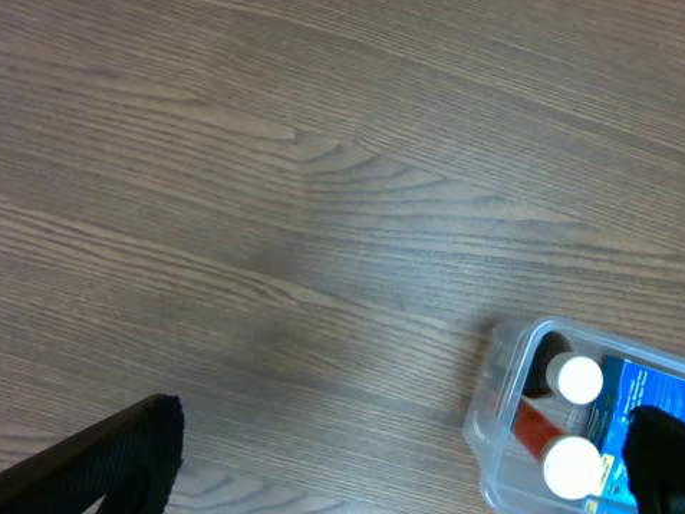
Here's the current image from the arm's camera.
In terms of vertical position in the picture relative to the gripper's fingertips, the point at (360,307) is further up.
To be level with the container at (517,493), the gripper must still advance 17.0 centimetres.
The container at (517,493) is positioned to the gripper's right.
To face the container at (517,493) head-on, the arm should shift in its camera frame down.
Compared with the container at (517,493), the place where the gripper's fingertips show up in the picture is higher.
